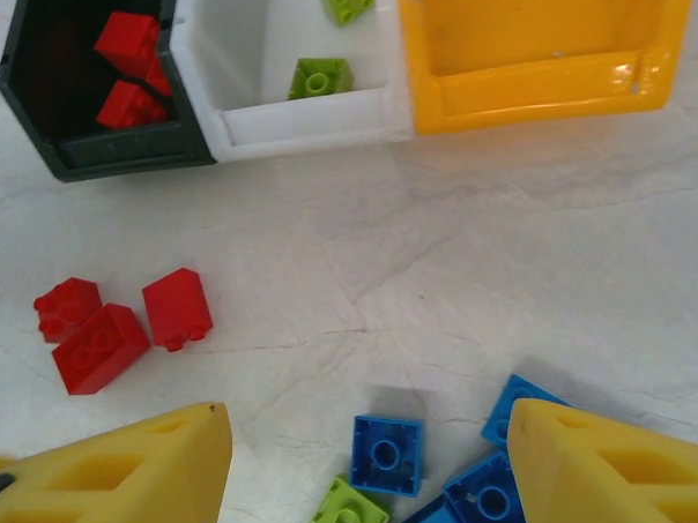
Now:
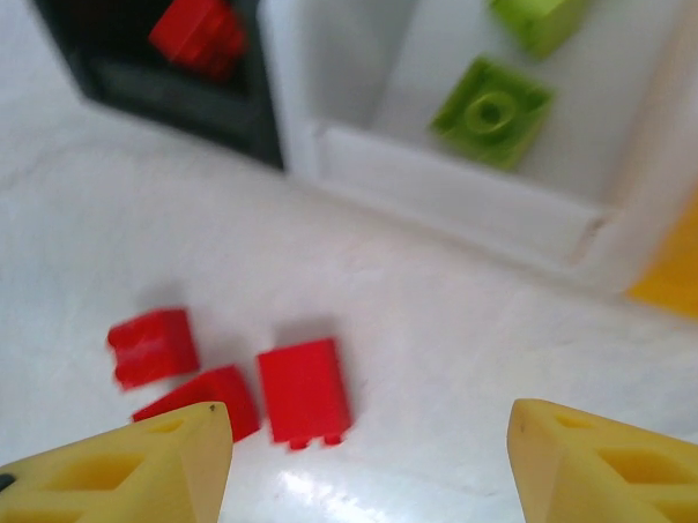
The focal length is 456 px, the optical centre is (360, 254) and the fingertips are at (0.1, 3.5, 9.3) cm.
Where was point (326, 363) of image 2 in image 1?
[193, 287]
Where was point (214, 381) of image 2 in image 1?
[112, 316]
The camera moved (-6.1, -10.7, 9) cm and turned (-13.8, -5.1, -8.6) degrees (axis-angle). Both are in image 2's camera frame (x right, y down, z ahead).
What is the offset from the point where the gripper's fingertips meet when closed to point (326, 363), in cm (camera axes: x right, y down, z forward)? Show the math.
Same point in image 1: (193, 287)
Lens distortion: small
Without the rotation = (193, 287) rotated by (13.8, 5.1, 8.6) degrees = (240, 155)
Disparity in y = 155 - 363 = -208 px
Pixels from centre = 155 - 254 = -99 px
Depth = (focal length * move down - pixels from centre * move ahead) / disparity = (456 * (-10.7) - (-99) * 9) / (-208) = (-4879.2 - (-891)) / (-208) = -3988.2 / (-208) = 19.2 cm
Right of the camera = (x - centre x) * depth / focal length = (326 - 360) * 19.2 / 456 = -1.4 cm
Down from the camera = (y - centre y) * depth / focal length = (363 - 254) * 19.2 / 456 = 4.6 cm
From the fingertips = (right, down, depth) - fingertips = (-1.4, 4.6, 19.2) - (0.1, 3.5, 9.3) = (-1.5, 1.1, 9.9) cm
Between the fingers? no
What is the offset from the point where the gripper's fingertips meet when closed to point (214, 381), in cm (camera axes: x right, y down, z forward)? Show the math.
Same point in image 1: (112, 316)
Lens distortion: small
Without the rotation = (112, 316) rotated by (13.8, 5.1, 8.6) degrees = (163, 172)
Disparity in y = 172 - 381 = -209 px
Pixels from centre = 172 - 254 = -82 px
Depth = (focal length * move down - pixels from centre * move ahead) / disparity = (456 * (-10.7) - (-82) * 9) / (-209) = (-4879.2 - (-738)) / (-209) = -4141.2 / (-209) = 19.8 cm
Right of the camera = (x - centre x) * depth / focal length = (214 - 360) * 19.8 / 456 = -6.3 cm
Down from the camera = (y - centre y) * depth / focal length = (381 - 254) * 19.8 / 456 = 5.5 cm
From the fingertips = (right, down, depth) - fingertips = (-6.3, 5.5, 19.8) - (0.1, 3.5, 9.3) = (-6.4, 2.0, 10.5) cm
Between the fingers? no
